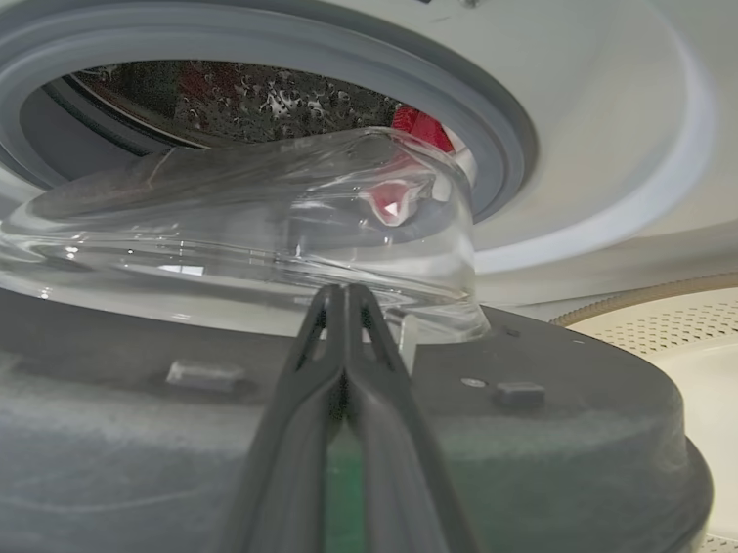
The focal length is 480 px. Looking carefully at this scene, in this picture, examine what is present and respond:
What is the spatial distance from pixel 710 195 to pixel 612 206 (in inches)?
2.26

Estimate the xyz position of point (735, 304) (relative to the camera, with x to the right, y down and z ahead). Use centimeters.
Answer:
(26.5, 2.0, 36.9)

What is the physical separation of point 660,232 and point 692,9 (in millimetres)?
188

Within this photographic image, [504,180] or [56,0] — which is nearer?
[56,0]

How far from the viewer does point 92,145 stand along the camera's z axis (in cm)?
34.4

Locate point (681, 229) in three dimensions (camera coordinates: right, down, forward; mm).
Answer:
(184, -28, 301)

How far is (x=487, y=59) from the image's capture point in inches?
7.54

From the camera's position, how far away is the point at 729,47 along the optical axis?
15.5 centimetres

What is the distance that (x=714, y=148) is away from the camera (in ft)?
0.696

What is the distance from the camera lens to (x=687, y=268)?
37.6 centimetres

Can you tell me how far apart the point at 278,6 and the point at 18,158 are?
0.226 metres

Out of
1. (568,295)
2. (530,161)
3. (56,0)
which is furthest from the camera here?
(568,295)

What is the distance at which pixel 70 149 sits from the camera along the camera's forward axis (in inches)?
12.98

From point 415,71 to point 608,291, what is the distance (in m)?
0.337

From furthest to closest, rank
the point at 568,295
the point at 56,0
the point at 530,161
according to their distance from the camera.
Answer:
the point at 568,295 → the point at 530,161 → the point at 56,0

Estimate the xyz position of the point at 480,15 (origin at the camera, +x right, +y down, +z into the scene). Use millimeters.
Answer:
(38, -89, 171)

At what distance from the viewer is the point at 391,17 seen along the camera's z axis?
176mm

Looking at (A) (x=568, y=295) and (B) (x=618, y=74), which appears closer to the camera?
(B) (x=618, y=74)

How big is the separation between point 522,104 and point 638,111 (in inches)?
1.86

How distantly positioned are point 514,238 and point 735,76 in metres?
0.227

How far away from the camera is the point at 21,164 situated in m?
0.297

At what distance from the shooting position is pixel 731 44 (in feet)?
0.504
